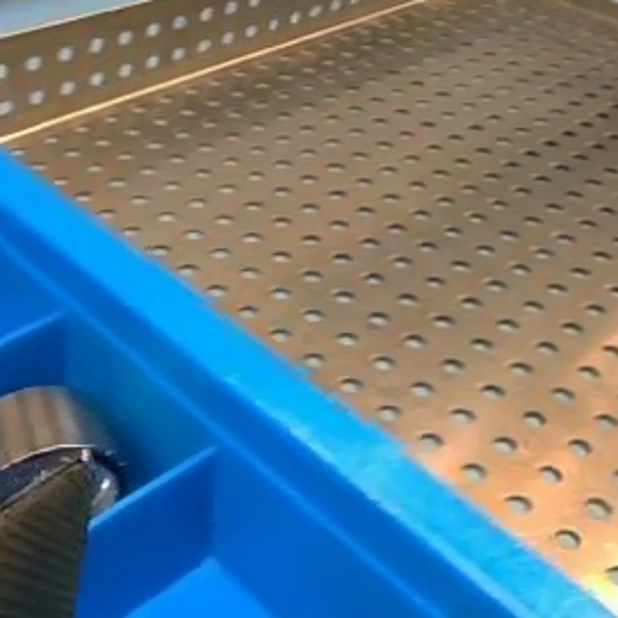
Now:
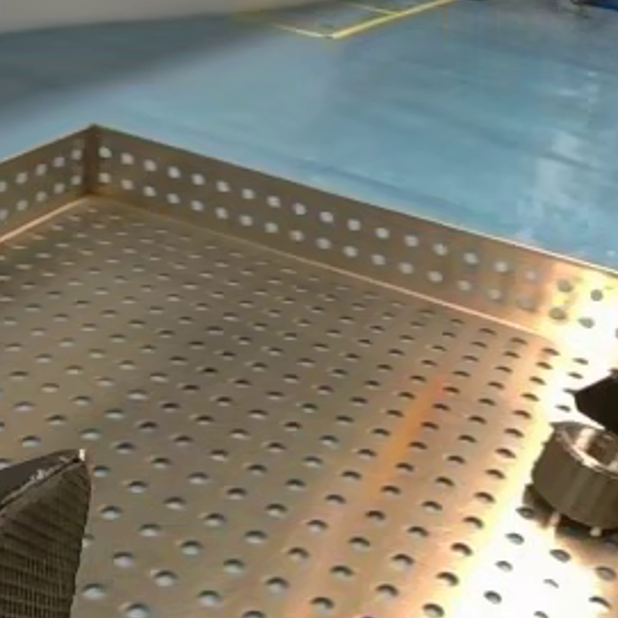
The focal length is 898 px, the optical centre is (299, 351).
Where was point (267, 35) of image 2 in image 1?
out of view
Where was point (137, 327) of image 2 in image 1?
[538, 77]
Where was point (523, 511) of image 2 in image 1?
out of view
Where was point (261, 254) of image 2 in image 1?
out of view
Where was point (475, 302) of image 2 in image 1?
out of view
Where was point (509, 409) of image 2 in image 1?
out of view
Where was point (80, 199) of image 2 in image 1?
out of view
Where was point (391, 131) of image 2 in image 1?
out of view
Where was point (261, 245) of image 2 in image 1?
out of view
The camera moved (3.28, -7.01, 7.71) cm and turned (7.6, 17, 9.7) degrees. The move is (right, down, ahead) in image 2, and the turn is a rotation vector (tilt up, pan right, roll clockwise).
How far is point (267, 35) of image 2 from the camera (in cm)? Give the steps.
Match in image 1: out of view, so can't triangulate
Estimated depth ≈ 85.0 cm
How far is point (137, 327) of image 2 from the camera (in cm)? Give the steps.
Match in image 1: (538, 77)
Lens distortion: small
With the camera's turn undone = (538, 77) rotated by (-7.6, -17, -9.7) degrees = (227, 196)
Parallax in y = 196 - 327 = -131 px
Pixels from centre = 196 - 351 = -155 px
Depth = (focal length * move down - pixels from centre * move ahead) / parallax = (898 * (-7.01) - (-155) * 7.71) / (-131) = (-6294.98 - (-1195.05)) / (-131) = -5099.93 / (-131) = 38.9 cm
